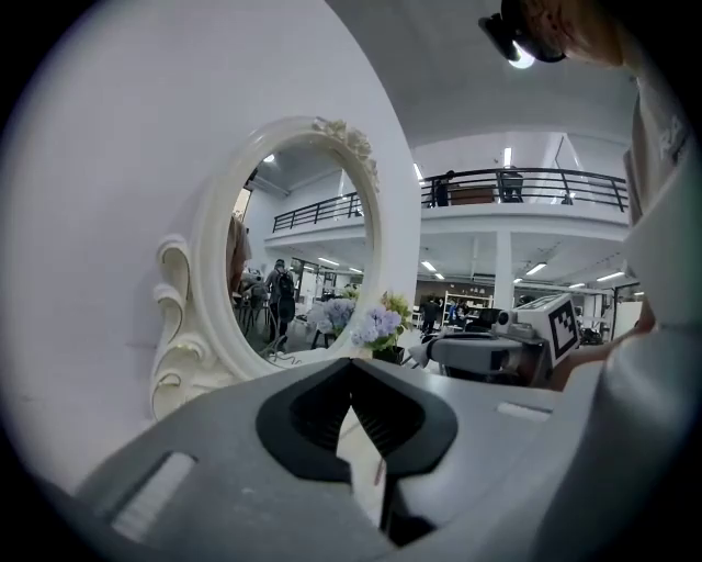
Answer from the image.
Of pixel x=416, y=373 and pixel x=498, y=305, the lower depth value goes to pixel x=416, y=373.
Measured from the camera, pixel x=468, y=141 is 3.03m away.
The z-distance from the camera to pixel x=456, y=240 is 3.03m.
Pixel x=347, y=170 lies at roughly 0.47m from the camera.
The distance from the camera to pixel x=352, y=152 comes out to 0.41m.
The picture puts pixel x=468, y=226 at a depth of 2.46m.
A straight line from pixel x=498, y=305 to pixel x=416, y=373 would be 2.95m long.
